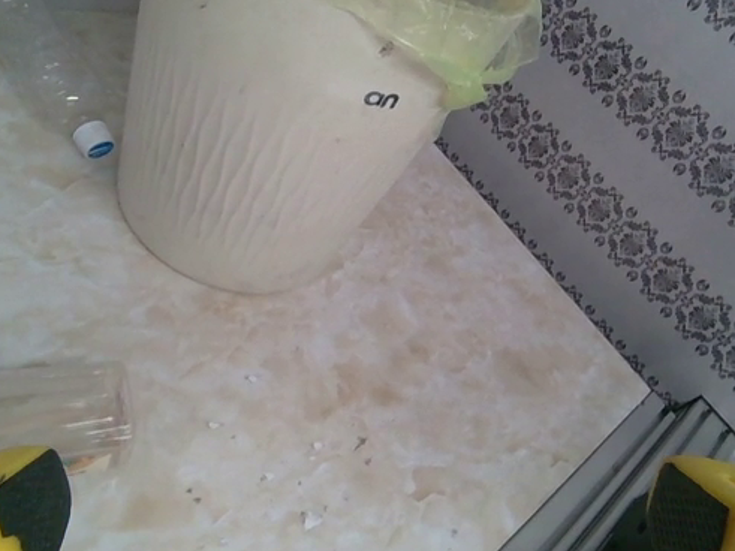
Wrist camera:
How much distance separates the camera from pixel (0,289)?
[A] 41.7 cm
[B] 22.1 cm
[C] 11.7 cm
[A] 41.7 cm
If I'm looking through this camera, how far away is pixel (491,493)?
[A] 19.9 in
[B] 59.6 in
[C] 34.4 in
[A] 19.9 in
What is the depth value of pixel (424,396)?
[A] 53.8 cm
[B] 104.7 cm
[A] 53.8 cm
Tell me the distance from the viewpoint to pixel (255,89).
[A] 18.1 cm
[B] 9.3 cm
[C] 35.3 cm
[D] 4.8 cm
[C] 35.3 cm
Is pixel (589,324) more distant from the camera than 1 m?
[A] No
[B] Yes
[A] No
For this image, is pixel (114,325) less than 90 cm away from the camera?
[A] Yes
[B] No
[A] Yes
